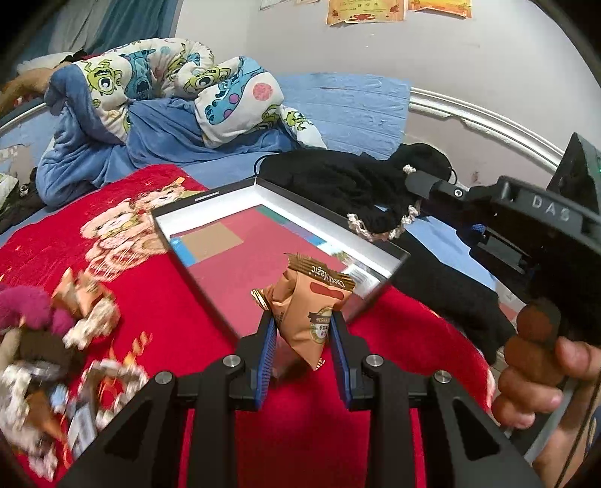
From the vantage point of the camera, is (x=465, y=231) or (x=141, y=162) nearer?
(x=465, y=231)

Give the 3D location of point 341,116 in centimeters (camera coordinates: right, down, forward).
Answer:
(16.3, -57.4, 80.4)

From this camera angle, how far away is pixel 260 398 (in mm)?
66

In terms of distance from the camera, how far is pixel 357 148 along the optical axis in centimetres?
81.9

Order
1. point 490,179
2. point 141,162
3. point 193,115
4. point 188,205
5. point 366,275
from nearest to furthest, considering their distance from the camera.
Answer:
point 366,275
point 188,205
point 490,179
point 141,162
point 193,115

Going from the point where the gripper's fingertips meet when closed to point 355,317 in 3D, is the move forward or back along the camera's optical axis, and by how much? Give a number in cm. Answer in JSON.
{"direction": "forward", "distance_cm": 7.8}

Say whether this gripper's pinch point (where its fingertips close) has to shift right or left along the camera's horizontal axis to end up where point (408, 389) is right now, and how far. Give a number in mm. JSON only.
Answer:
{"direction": "right", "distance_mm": 37}

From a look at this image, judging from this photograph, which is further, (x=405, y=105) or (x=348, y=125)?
(x=348, y=125)

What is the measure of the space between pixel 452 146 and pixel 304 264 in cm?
76.4

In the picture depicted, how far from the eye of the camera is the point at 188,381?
6.7 centimetres

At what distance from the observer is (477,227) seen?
116mm

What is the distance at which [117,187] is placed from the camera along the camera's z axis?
18.92 inches

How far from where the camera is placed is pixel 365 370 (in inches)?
2.85

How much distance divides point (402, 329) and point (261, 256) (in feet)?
0.62

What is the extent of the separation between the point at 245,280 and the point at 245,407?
19.6 cm

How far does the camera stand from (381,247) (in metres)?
0.29

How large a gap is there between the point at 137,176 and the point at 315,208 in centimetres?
57.8

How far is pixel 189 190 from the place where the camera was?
0.46m

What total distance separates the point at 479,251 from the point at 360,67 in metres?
0.91

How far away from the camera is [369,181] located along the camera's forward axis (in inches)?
17.97

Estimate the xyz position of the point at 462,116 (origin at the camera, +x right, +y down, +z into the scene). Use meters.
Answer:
(0.516, -0.449, 0.494)

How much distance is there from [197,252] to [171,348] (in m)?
0.14

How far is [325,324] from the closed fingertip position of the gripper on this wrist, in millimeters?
23

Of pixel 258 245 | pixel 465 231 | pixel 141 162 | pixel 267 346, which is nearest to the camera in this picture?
pixel 267 346

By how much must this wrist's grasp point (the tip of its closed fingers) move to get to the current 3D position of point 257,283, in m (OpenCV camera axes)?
(-0.048, -0.005, 0.118)

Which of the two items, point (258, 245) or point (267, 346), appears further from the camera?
point (258, 245)

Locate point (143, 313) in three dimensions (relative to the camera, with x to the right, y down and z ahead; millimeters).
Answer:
(-169, 61, 199)
